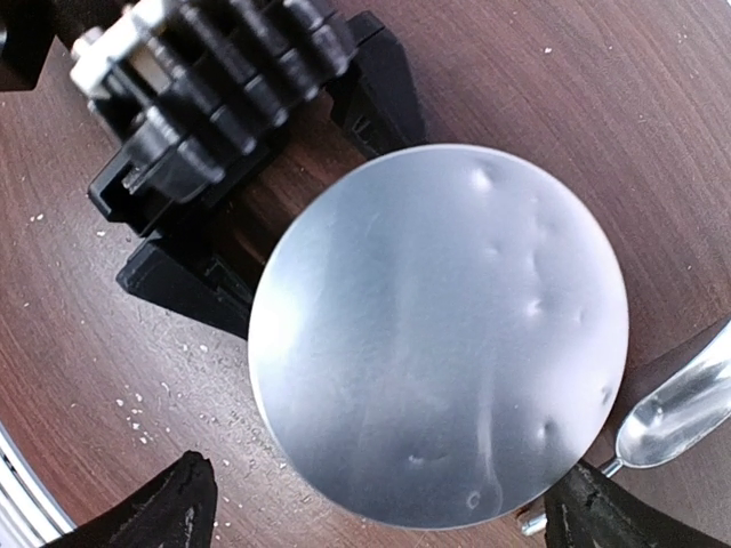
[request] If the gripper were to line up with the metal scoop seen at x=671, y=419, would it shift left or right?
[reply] right
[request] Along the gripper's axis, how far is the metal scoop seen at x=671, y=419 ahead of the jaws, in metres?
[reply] approx. 0.049 m
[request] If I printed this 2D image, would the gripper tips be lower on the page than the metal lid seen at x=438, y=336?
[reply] yes
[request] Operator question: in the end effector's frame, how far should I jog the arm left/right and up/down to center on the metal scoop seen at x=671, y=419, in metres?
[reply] right 0.162 m, down 0.050 m
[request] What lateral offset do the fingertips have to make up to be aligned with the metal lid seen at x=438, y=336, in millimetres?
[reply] right 11 mm
